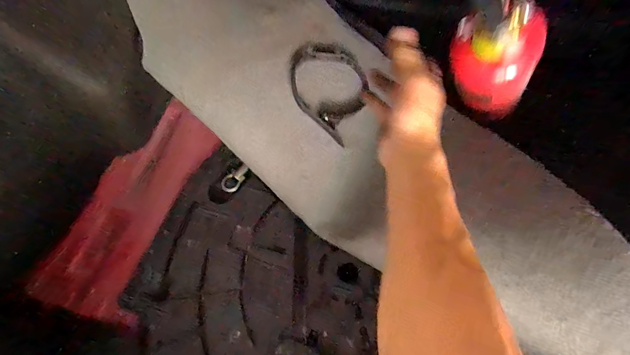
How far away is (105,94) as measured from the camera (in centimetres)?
61.9

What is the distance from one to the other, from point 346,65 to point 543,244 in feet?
1.528

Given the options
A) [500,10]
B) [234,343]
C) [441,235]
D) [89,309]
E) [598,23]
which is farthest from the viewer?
[89,309]

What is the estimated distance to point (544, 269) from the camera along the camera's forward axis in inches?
14.35

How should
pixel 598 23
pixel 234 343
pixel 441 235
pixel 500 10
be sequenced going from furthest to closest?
pixel 234 343 → pixel 598 23 → pixel 500 10 → pixel 441 235

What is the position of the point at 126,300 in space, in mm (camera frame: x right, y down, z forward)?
(-368, 239, 563)

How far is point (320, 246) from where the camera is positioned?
597 mm

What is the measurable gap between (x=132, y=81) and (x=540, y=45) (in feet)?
2.528

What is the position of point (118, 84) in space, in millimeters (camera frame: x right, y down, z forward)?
(-434, -206, 637)

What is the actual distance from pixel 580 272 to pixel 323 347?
16.10 inches

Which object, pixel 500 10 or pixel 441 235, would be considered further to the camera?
pixel 500 10

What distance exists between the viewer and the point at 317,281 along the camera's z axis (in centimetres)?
58.0

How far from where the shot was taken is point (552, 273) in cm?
35.9

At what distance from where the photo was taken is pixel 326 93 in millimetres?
591

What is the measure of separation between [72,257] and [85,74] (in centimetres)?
38.7

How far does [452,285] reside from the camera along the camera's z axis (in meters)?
0.195

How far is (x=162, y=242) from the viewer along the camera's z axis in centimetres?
62.1

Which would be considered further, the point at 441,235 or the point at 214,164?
the point at 214,164

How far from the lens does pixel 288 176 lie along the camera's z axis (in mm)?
593

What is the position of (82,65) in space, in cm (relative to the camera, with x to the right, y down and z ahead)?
(-44.0, -21.1, 54.5)

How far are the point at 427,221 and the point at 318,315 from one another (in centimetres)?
41.5

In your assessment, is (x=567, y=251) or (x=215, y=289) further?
(x=215, y=289)

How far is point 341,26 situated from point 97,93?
0.538 m
